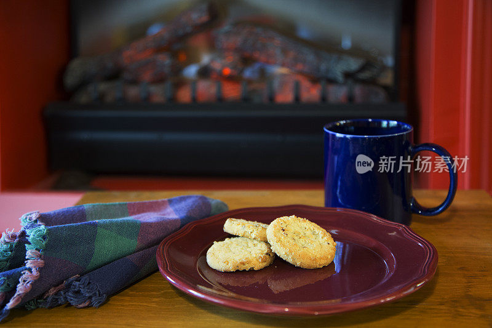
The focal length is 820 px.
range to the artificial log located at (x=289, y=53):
1.6 metres
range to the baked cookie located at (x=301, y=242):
0.7 metres
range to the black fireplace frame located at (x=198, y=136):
1.6 metres
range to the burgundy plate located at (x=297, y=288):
0.6 metres
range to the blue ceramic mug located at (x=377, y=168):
0.7 metres
